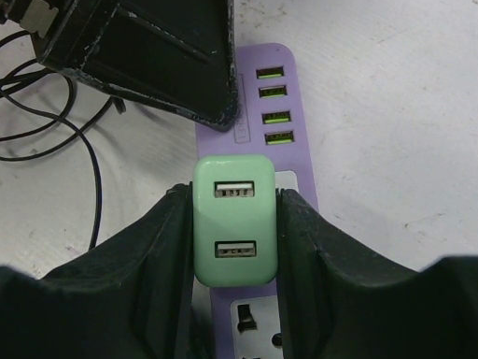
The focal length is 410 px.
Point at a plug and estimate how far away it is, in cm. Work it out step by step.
Pixel: (235, 253)
Opposite edges: (232, 155), (236, 286)
Span in the image = √((236 − 232)² + (286 − 155)²) = 131 px
Actual span ≈ 3.9 cm
Distance = focal length × actual span ÷ span in the image = 410 × 3.9 ÷ 131 = 12.2 cm
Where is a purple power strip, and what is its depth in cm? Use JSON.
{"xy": [238, 141], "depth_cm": 17.9}
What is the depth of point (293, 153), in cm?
17.4
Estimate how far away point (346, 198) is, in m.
0.20
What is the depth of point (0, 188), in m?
0.20
